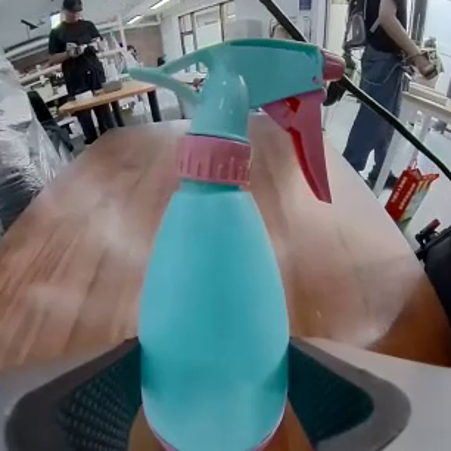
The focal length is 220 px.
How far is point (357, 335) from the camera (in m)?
0.156
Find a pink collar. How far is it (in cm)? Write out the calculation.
Location: (212, 161)
Edges: (177, 155), (250, 164)
Span in pixels = sqrt((250 - 177)^2 + (164 - 155)^2) = 74 px
Physical span: about 2.6 cm
Depth = focal length * physical span / span in pixels = 220 * 2.6 / 74 = 7.7 cm
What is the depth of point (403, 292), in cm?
17.6
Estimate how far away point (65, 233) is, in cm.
28.0
